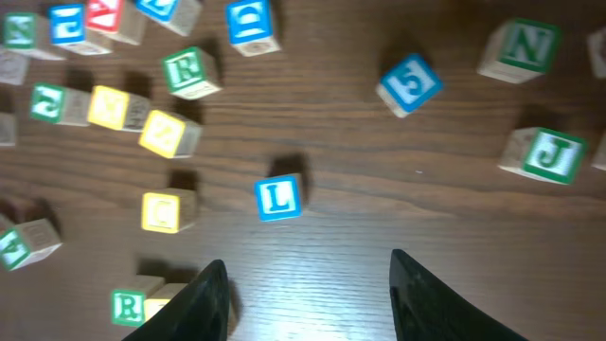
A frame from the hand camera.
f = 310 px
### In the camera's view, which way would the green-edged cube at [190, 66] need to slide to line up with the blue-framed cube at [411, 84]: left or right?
Right.

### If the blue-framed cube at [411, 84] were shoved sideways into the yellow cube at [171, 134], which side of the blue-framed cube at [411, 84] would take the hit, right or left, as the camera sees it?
Left.

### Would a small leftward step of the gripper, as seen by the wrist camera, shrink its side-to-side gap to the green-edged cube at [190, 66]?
Yes.

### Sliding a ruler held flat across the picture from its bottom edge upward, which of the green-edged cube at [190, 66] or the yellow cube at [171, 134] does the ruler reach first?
The yellow cube.

